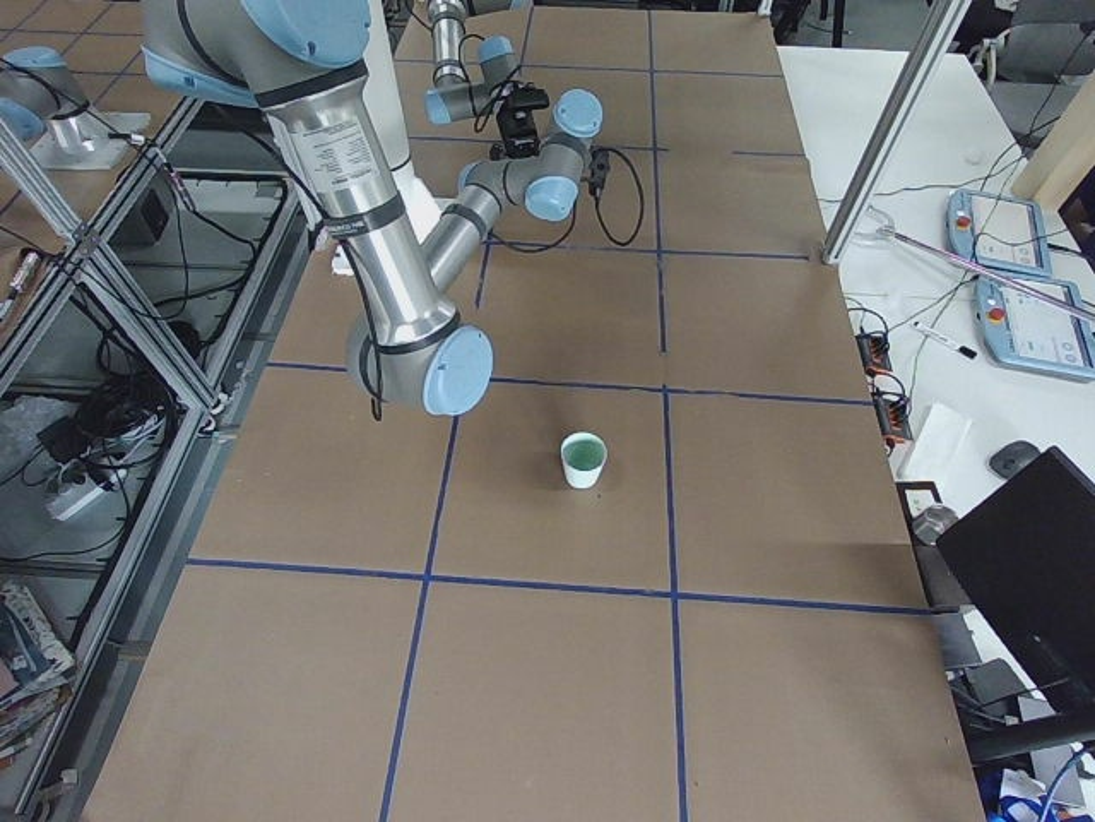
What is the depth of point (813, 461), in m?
1.150
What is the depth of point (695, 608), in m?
0.993
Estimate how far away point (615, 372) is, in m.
1.262
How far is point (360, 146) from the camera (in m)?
0.652
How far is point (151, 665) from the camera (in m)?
0.945
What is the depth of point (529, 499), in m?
1.101
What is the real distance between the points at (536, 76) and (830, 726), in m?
1.821
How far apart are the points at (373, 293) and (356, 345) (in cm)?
13.6
